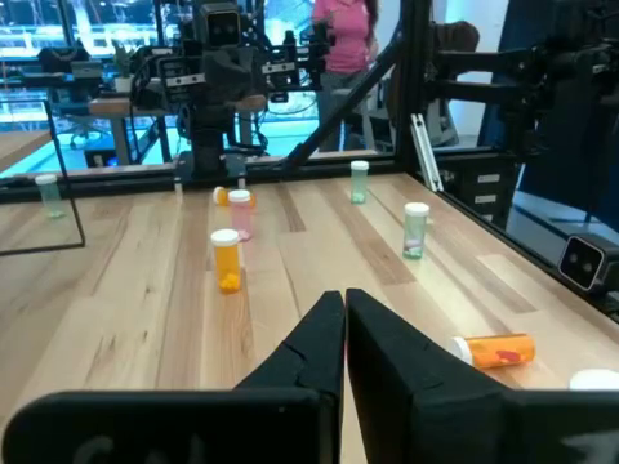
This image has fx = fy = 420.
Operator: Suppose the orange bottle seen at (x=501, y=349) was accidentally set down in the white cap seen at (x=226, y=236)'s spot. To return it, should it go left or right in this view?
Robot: right
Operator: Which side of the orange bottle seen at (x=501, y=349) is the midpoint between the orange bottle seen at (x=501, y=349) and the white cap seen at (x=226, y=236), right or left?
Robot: left
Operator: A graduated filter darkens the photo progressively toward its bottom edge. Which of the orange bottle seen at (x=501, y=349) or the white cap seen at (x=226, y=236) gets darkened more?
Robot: the orange bottle
